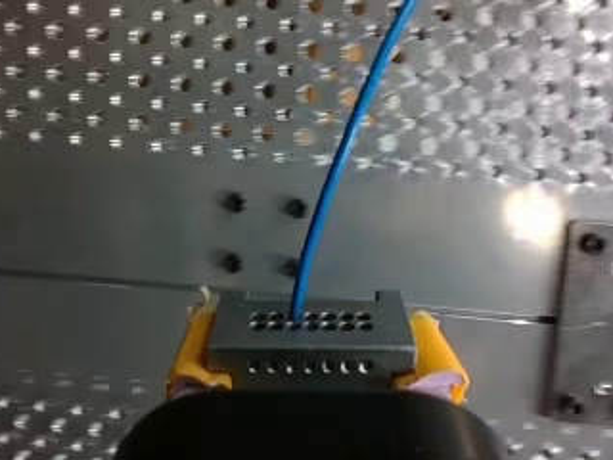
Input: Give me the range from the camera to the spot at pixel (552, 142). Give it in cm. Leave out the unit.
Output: 27.3
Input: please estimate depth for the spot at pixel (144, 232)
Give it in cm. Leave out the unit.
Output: 28.6
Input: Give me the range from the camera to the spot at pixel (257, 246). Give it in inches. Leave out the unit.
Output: 11.2
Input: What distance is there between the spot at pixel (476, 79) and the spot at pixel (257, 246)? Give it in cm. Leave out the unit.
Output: 13.0
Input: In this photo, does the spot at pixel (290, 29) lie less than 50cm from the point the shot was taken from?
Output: yes
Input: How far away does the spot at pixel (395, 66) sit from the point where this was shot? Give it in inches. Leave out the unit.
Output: 10.7
